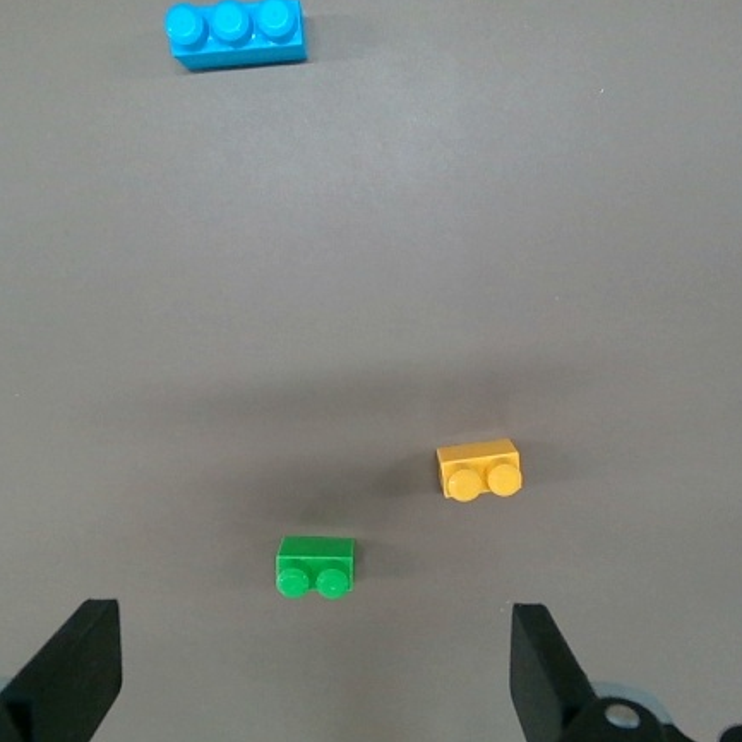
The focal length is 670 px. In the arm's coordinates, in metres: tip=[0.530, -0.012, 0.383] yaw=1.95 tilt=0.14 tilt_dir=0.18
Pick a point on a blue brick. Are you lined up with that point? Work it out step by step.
Blue brick: pixel (230, 33)
Spot straight below the gripper: (359, 339)
Gap right in the picture ≈ -0.083 m
Gap up in the picture ≈ 0.223 m
Picture right, in the arm's axes = (cos(yaw), sin(yaw)) = (cos(1.95), sin(1.95)) = (-0.370, 0.929)
Picture up, in the arm's axes = (-sin(yaw), cos(yaw)) = (-0.929, -0.370)
Move = gap right × picture right + gap up × picture up = -0.083 × (-0.370, 0.929) + 0.223 × (-0.929, -0.370) = (-0.176, -0.160) m
New position = tip + move = (0.530, -0.012) + (-0.176, -0.160) = (0.354, -0.172) m
Length of the move = √((-0.176)² + (-0.160)²) = 0.238 m
Lined up (within 0.02 m)? 0.238 ≥ 0.02, so no
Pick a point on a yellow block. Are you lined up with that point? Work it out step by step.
Yellow block: pixel (475, 470)
Spot straight below the gripper: (359, 339)
Gap right in the picture ≈ 0.091 m
Gap up in the picture ≈ -0.099 m
Picture right, in the arm's axes = (cos(yaw), sin(yaw)) = (cos(1.95), sin(1.95)) = (-0.370, 0.929)
Picture up, in the arm's axes = (-sin(yaw), cos(yaw)) = (-0.929, -0.370)
Move = gap right × picture right + gap up × picture up = 0.091 × (-0.370, 0.929) + (-0.099) × (-0.929, -0.370) = (0.058, 0.121) m
New position = tip + move = (0.530, -0.012) + (0.058, 0.121) = (0.588, 0.109) m
Length of the move = √(0.058² + 0.121²) = 0.134 m
Lined up (within 0.02 m)? 0.134 ≥ 0.02, so no
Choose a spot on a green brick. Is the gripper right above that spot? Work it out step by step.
Green brick: pixel (311, 564)
Spot straight below the gripper: (359, 339)
Gap right in the picture ≈ -0.043 m
Gap up in the picture ≈ -0.180 m
Picture right, in the arm's axes = (cos(yaw), sin(yaw)) = (cos(1.95), sin(1.95)) = (-0.370, 0.929)
Picture up, in the arm's axes = (-sin(yaw), cos(yaw)) = (-0.929, -0.370)
Move = gap right × picture right + gap up × picture up = -0.043 × (-0.370, 0.929) + (-0.180) × (-0.929, -0.370) = (0.183, 0.027) m
New position = tip + move = (0.530, -0.012) + (0.183, 0.027) = (0.713, 0.015) m
Length of the move = √(0.183² + 0.027²) = 0.185 m
Lined up (within 0.02 m)? 0.185 ≥ 0.02, so no
